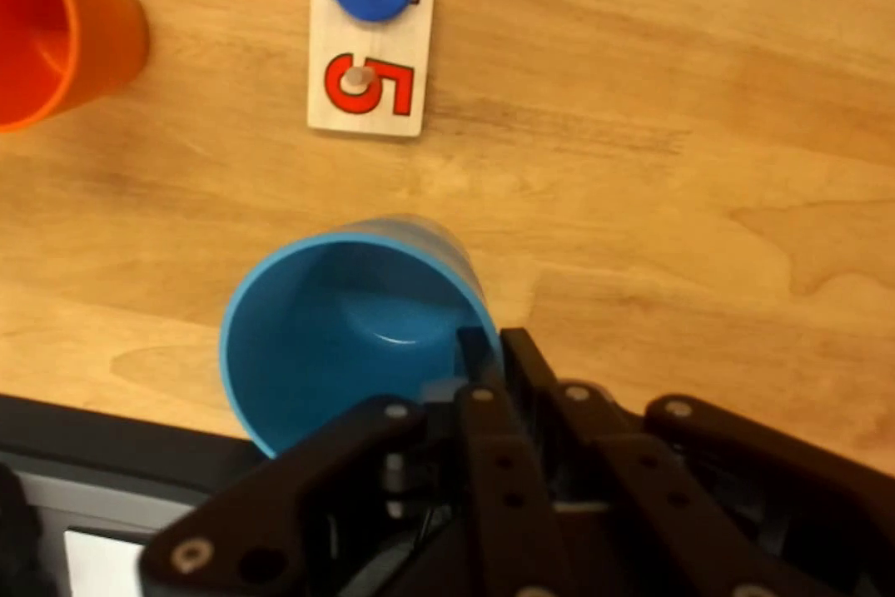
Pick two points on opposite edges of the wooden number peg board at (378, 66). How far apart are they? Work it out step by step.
True size ≈ 5.6 cm
Opposite edges: (308, 65), (427, 68)
Size in the image = √((427 - 308)² + (68 - 65)²) = 119 px
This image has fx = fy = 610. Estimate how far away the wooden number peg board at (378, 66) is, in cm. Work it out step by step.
Depth = focal length × true size / size in the image = 610 × 5.6 / 119 = 28.7 cm
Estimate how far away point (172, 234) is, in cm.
33.2
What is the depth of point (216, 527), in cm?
8.8
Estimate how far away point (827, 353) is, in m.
0.332
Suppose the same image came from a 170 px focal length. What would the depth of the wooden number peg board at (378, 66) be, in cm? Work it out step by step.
Depth = focal length × true size / size in the image = 170 × 5.6 / 119 = 8.0 cm
